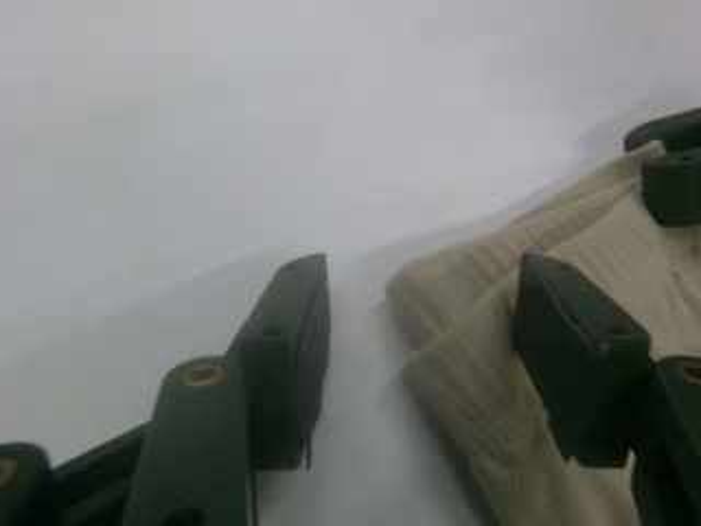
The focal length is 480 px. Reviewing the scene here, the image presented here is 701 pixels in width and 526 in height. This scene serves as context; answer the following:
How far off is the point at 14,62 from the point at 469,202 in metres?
0.127

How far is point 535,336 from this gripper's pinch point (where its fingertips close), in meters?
0.033

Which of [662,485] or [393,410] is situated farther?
[393,410]

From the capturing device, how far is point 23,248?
10.2cm

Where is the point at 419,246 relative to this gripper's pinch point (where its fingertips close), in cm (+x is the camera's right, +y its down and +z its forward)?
(0.3, -1.2, 1.8)

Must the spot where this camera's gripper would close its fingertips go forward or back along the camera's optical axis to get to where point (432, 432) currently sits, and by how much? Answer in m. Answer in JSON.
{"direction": "back", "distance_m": 0.022}

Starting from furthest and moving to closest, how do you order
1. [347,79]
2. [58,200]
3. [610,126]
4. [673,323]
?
[610,126] → [347,79] → [673,323] → [58,200]

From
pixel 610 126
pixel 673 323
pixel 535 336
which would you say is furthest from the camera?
pixel 610 126

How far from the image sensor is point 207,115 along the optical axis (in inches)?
5.25

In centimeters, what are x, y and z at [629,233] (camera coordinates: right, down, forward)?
(8.6, -0.9, 14.1)

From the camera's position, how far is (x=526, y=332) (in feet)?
0.294

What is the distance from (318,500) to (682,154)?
145 mm

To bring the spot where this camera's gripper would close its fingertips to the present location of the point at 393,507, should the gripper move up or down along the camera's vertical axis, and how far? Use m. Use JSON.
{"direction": "down", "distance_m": 0.042}

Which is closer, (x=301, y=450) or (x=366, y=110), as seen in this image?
(x=301, y=450)

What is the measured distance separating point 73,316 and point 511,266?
97mm

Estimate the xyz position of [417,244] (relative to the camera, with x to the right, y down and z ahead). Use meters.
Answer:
(0.019, -0.005, 0.131)

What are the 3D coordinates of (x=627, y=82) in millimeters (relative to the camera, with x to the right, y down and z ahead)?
(127, -83, 209)

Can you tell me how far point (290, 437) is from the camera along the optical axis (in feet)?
0.231

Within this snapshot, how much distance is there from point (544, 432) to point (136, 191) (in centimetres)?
10.5

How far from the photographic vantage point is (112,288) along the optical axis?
0.103 m

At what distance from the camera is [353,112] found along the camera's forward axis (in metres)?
0.150

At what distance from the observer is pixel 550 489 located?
8.9 cm

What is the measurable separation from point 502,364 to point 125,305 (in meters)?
0.079

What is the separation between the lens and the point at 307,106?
146mm

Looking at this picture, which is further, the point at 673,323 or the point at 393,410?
the point at 673,323

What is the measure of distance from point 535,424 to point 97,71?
139 millimetres

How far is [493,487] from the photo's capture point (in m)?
0.087
